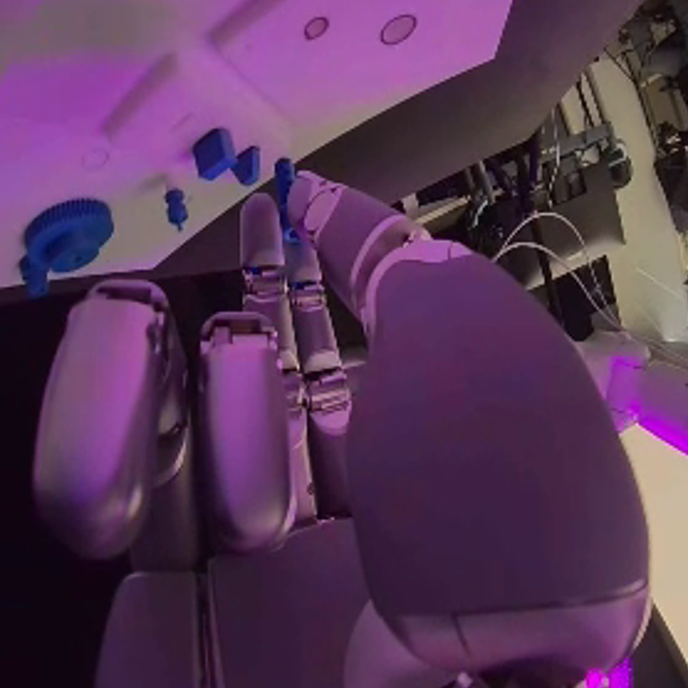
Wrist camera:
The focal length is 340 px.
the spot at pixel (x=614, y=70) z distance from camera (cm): 188
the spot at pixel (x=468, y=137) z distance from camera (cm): 43
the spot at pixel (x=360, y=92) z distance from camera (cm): 20
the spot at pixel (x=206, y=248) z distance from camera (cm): 39
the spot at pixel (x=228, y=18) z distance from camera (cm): 11
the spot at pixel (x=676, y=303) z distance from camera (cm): 208
